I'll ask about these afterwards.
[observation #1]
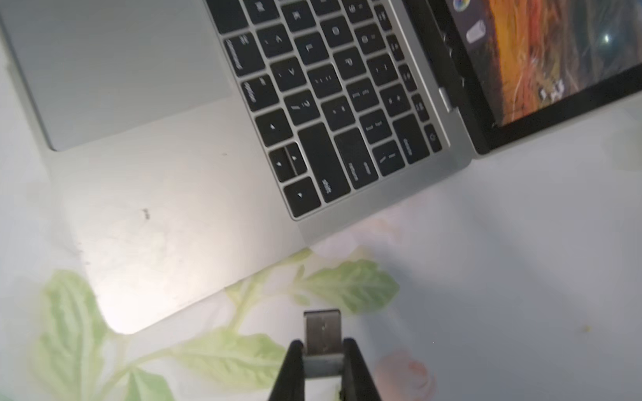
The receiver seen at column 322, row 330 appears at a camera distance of 3.6 inches.
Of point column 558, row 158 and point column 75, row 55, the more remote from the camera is point column 558, row 158.
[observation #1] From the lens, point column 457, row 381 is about 6.4 inches away.
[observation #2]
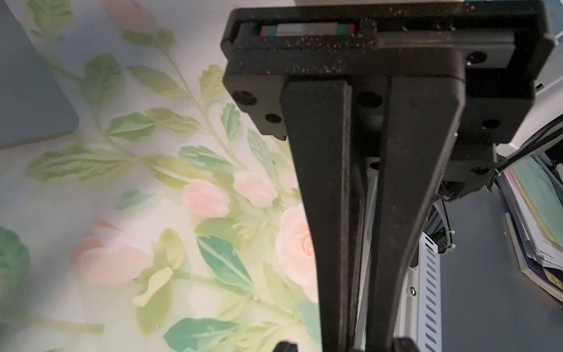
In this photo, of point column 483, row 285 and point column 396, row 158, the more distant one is point column 483, row 285.
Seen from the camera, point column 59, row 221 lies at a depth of 9.3 inches.
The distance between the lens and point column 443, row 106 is 3.3 inches.
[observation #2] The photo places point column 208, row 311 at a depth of 10.1 inches.
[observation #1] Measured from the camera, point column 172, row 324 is 5.1 inches away.
